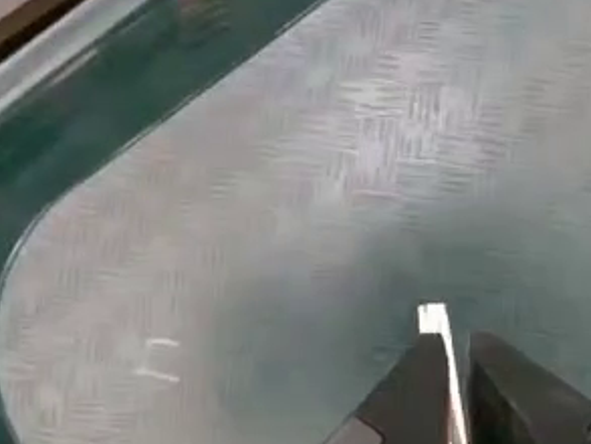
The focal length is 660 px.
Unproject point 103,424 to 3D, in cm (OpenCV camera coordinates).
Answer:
(-4.5, 4.8, 16.0)

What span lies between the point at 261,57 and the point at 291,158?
2.5cm

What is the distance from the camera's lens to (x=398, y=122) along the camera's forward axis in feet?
0.490

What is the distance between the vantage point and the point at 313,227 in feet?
0.500

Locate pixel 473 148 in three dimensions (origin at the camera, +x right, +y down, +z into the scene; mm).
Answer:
(41, -17, 146)

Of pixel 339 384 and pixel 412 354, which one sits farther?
pixel 339 384

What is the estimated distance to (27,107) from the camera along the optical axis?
0.487 feet

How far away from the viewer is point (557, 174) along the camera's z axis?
0.466 feet

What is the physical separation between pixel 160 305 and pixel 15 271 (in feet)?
0.118

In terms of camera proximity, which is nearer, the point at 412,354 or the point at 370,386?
the point at 412,354

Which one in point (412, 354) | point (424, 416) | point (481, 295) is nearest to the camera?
point (424, 416)

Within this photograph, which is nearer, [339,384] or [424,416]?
[424,416]

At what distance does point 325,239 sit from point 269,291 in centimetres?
1.8

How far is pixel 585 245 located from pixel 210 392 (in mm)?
93

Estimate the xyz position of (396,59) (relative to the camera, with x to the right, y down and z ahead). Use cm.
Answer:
(2.4, -3.7, 15.0)

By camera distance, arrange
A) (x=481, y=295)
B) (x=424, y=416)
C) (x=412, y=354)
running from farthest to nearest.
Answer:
(x=481, y=295) > (x=412, y=354) > (x=424, y=416)

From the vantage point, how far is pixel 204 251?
0.157m

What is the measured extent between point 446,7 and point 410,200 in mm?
45

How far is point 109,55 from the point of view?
5.81 inches

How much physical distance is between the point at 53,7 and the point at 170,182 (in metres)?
0.044

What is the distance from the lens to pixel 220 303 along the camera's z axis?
0.156m

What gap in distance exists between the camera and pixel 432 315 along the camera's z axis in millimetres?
146

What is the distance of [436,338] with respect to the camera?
0.332 ft
